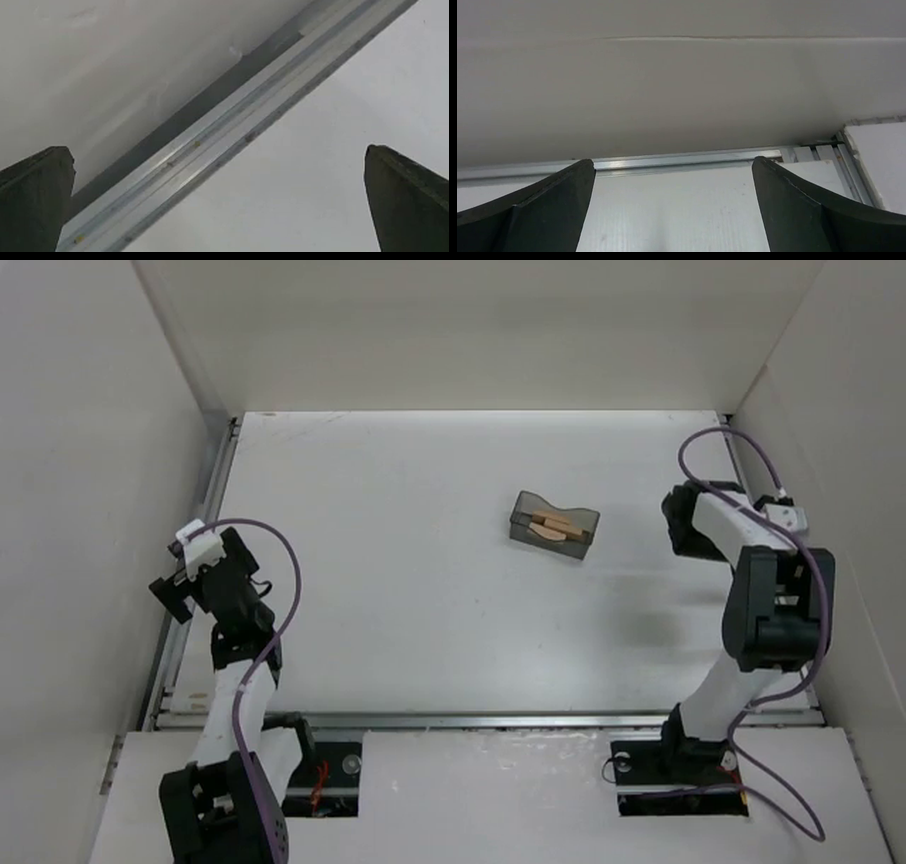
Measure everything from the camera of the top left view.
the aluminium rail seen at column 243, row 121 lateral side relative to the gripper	Right
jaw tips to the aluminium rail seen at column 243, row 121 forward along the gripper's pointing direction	13 centimeters
